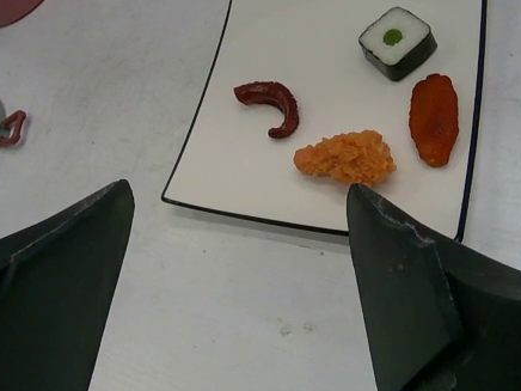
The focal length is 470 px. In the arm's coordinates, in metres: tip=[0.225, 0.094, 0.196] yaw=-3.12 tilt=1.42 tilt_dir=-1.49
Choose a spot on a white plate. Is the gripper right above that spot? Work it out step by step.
White plate: at (290, 35)
Going straight down, the gripper lands at: (354, 301)
Error right in the picture ≈ -0.030 m
Error up in the picture ≈ 0.222 m
Picture right, in the arm's axes = (cos(yaw), sin(yaw)) = (cos(-3.12), sin(-3.12)) = (-1.000, -0.022)
Picture up, in the arm's axes = (-sin(yaw), cos(yaw)) = (0.022, -1.000)
Move = error right × picture right + error up × picture up = -0.030 × (-1.000, -0.022) + 0.222 × (0.022, -1.000) = (0.035, -0.221) m
Target = tip + move = (0.225, 0.094) + (0.035, -0.221) = (0.260, -0.127) m
Length of the move = √(0.035² + (-0.221)²) = 0.224 m
Lined up (within 0.02 m)? 0.224 ≥ 0.02, so no
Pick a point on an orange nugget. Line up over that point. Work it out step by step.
Orange nugget: at (434, 112)
Going straight down, the gripper lands at: (354, 301)
Error right in the picture ≈ 0.069 m
Error up in the picture ≈ 0.109 m
Picture right, in the arm's axes = (cos(yaw), sin(yaw)) = (cos(-3.12), sin(-3.12)) = (-1.000, -0.022)
Picture up, in the arm's axes = (-sin(yaw), cos(yaw)) = (0.022, -1.000)
Move = error right × picture right + error up × picture up = 0.069 × (-1.000, -0.022) + 0.109 × (0.022, -1.000) = (-0.067, -0.111) m
Target = tip + move = (0.225, 0.094) + (-0.067, -0.111) = (0.158, -0.017) m
Length of the move = √((-0.067)² + (-0.111)²) = 0.130 m
Already lined up (within 0.02 m)? 0.130 ≥ 0.02, so no
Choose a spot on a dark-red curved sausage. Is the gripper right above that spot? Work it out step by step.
Dark-red curved sausage: at (256, 92)
Going straight down, the gripper lands at: (354, 301)
Error right in the picture ≈ -0.057 m
Error up in the picture ≈ 0.158 m
Picture right, in the arm's axes = (cos(yaw), sin(yaw)) = (cos(-3.12), sin(-3.12)) = (-1.000, -0.022)
Picture up, in the arm's axes = (-sin(yaw), cos(yaw)) = (0.022, -1.000)
Move = error right × picture right + error up × picture up = -0.057 × (-1.000, -0.022) + 0.158 × (0.022, -1.000) = (0.060, -0.157) m
Target = tip + move = (0.225, 0.094) + (0.060, -0.157) = (0.285, -0.063) m
Length of the move = √(0.060² + (-0.157)²) = 0.168 m
Lined up (within 0.02 m)? 0.168 ≥ 0.02, so no
